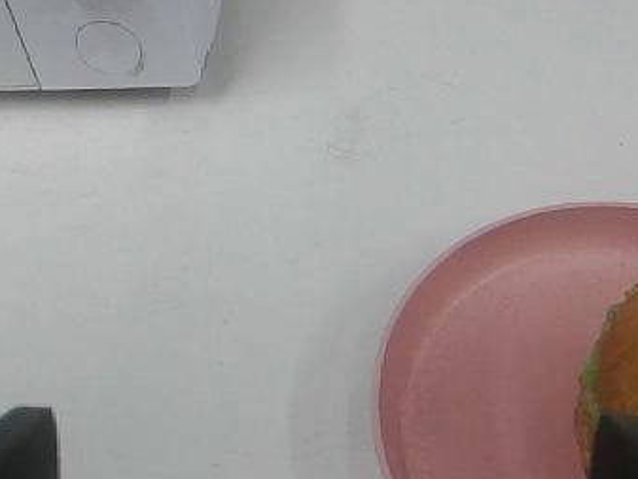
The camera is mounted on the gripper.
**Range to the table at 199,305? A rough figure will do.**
0.45 m

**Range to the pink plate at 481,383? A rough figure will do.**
0.40 m

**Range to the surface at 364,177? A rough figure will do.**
0.50 m

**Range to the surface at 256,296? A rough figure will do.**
0.45 m

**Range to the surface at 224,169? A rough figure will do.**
0.51 m

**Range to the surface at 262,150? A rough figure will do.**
0.51 m

